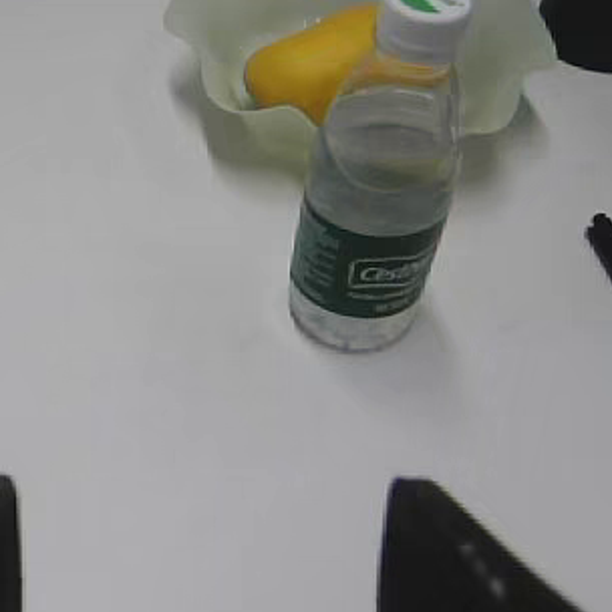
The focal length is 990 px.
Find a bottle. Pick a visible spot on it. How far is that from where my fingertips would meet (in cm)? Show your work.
Where the fingertips would meet: pixel (197, 576), depth ≈ 12.0 cm
Bottle: pixel (383, 168), depth ≈ 37.9 cm
Ahead = object depth - fingertip depth = 37.9 - 12.0 = 25.9 cm
Right of the fingertips ≈ 7.7 cm
Down from the fingertips ≈ -8.0 cm
Straight-line distance = sqrt(ahead^2 + right^2 + down^2) = sqrt(25.9^2 + 7.7^2 + (-8.0)^2) = 28.2 cm
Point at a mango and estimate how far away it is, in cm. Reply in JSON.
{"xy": [298, 69], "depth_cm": 53.2}
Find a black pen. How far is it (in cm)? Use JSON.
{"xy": [606, 240], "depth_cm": 50.2}
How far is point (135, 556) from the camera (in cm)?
38.0
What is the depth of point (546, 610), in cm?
8.7
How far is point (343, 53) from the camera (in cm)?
53.3
